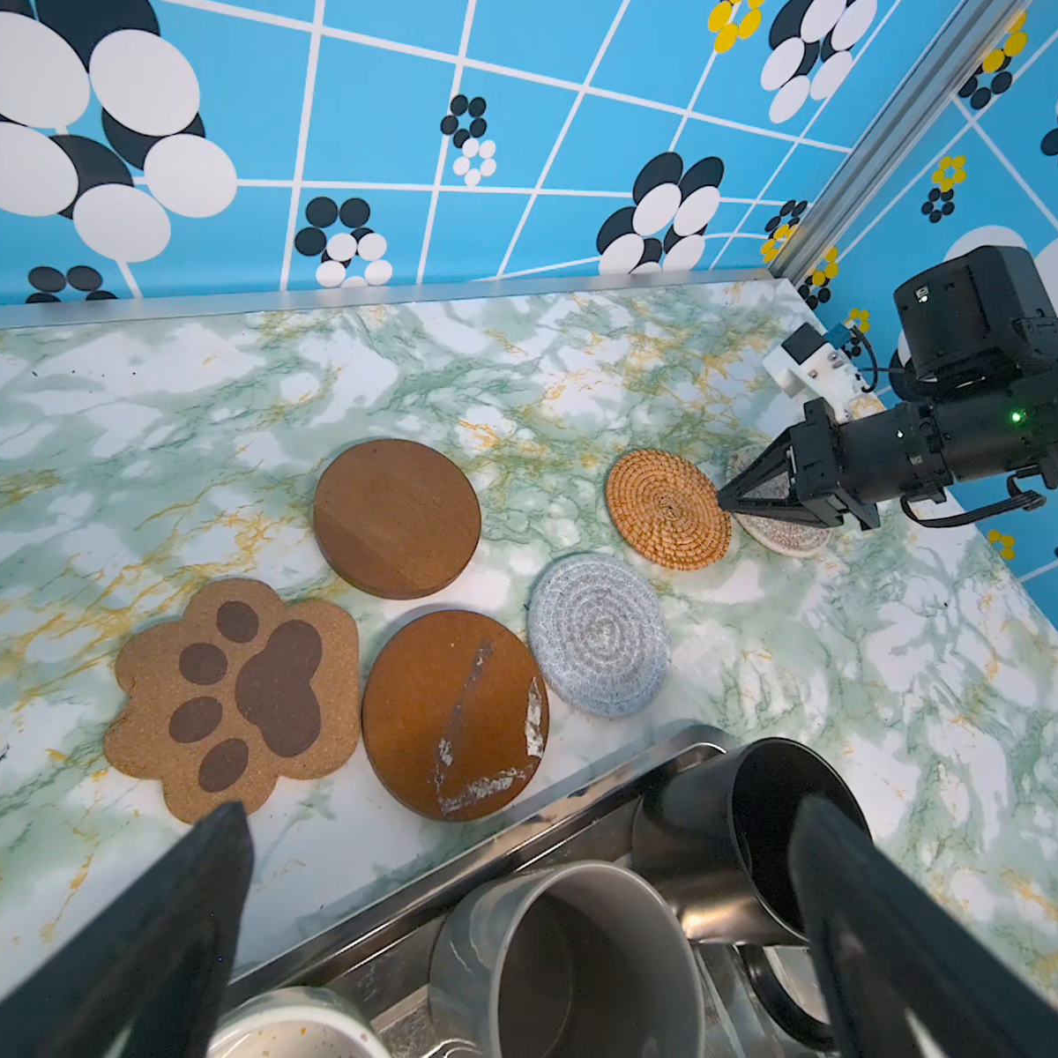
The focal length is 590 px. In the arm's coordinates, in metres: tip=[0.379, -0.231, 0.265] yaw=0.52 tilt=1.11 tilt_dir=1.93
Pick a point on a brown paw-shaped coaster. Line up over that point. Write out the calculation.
Brown paw-shaped coaster: pixel (238, 681)
Spot straight below the gripper: (351, 908)
Offset right in the image ≈ -0.074 m
Offset up in the image ≈ 0.094 m
Image right, in the arm's axes = (cos(yaw), sin(yaw)) = (cos(0.52), sin(0.52)) = (0.868, 0.497)
Image up, in the arm's axes = (-sin(yaw), cos(yaw)) = (-0.497, 0.868)
Move = offset right × image right + offset up × image up = -0.074 × (0.868, 0.497) + 0.094 × (-0.497, 0.868) = (-0.111, 0.045) m
New position = tip + move = (0.379, -0.231) + (-0.111, 0.045) = (0.268, -0.186) m
Length of the move = √((-0.111)² + 0.045²) = 0.120 m
Already lined up (within 0.02 m)? 0.120 ≥ 0.02, so no
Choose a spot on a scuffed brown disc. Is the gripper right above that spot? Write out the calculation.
Scuffed brown disc: pixel (456, 692)
Spot straight below the gripper: (351, 908)
Offset right in the image ≈ 0.044 m
Offset up in the image ≈ 0.098 m
Image right, in the arm's axes = (cos(yaw), sin(yaw)) = (cos(0.52), sin(0.52)) = (0.868, 0.497)
Image up, in the arm's axes = (-sin(yaw), cos(yaw)) = (-0.497, 0.868)
Move = offset right × image right + offset up × image up = 0.044 × (0.868, 0.497) + 0.098 × (-0.497, 0.868) = (-0.011, 0.107) m
New position = tip + move = (0.379, -0.231) + (-0.011, 0.107) = (0.368, -0.124) m
Length of the move = √((-0.011)² + 0.107²) = 0.108 m
Lined up (within 0.02 m)? 0.108 ≥ 0.02, so no
